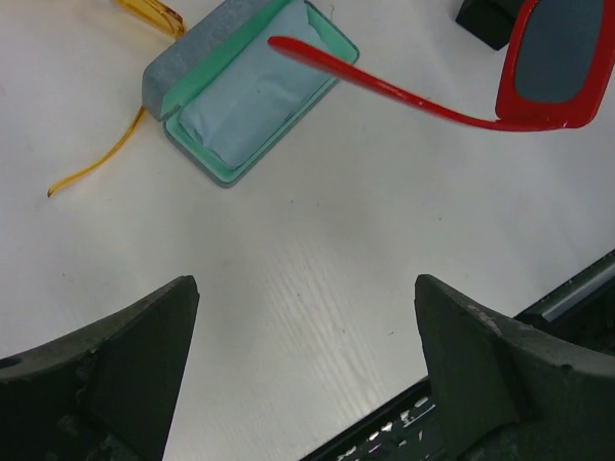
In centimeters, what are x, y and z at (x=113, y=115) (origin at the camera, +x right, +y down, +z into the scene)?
(-14.0, -8.3, 28.8)

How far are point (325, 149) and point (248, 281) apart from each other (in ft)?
0.401

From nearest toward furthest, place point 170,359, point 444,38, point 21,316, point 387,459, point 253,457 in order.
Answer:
point 170,359, point 21,316, point 253,457, point 387,459, point 444,38

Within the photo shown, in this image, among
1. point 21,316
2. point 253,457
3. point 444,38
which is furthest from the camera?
point 444,38

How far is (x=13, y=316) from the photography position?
0.255 m

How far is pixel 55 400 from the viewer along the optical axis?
0.067 metres

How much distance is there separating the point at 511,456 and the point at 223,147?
0.267m

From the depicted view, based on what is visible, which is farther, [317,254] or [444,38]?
[444,38]

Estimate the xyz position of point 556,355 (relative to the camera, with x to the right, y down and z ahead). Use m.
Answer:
(0.048, 0.024, 0.075)

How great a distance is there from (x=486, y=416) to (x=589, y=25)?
0.566ft

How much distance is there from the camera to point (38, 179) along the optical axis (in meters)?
0.270

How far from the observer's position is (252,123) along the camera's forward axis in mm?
309

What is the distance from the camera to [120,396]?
8.9 cm

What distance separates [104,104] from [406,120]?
0.787ft

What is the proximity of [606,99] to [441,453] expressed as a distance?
38.7 centimetres

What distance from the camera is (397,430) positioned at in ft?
0.997

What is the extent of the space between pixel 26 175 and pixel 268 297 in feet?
0.606

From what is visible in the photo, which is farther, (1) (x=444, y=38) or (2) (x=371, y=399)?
(1) (x=444, y=38)

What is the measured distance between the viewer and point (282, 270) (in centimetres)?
30.2

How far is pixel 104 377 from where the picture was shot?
0.082 m

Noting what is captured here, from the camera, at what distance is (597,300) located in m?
0.357

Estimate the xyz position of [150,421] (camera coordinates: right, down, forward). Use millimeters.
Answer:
(-42, 51, 105)

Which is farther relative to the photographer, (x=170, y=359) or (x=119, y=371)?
(x=170, y=359)
